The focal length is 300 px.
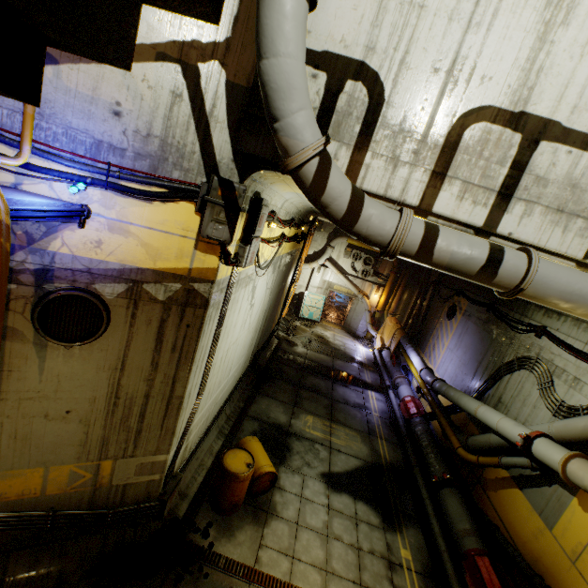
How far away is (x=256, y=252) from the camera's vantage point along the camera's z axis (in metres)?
5.71

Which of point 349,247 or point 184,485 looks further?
point 349,247

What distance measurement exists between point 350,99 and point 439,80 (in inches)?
41.7

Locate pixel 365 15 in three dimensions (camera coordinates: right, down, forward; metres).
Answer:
(0.85, -3.32, 3.57)

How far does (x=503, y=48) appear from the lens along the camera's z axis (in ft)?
11.3

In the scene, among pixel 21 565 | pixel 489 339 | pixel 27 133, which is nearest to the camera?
pixel 27 133

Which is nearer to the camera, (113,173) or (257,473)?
(113,173)

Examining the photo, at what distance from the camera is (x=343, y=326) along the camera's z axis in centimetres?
2320

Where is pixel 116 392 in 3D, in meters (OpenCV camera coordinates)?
(-2.69, 1.50, 4.56)

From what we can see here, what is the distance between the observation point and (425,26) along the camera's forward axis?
138 inches

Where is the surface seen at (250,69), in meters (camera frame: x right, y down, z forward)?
(-0.55, -2.86, 3.83)

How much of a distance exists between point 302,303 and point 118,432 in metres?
17.5

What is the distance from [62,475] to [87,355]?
2.13m

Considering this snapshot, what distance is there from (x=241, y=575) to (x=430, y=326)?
47.1 feet

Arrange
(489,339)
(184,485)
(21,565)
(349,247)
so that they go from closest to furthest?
1. (21,565)
2. (184,485)
3. (489,339)
4. (349,247)

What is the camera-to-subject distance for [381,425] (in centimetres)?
1214

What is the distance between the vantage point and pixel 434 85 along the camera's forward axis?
361 centimetres

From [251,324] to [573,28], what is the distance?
8.17 meters

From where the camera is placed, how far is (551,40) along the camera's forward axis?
11.1 ft

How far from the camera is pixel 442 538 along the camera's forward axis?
7.58m

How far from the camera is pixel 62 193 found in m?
3.46

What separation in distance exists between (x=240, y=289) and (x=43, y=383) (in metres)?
3.43

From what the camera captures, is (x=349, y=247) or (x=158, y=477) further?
(x=349, y=247)
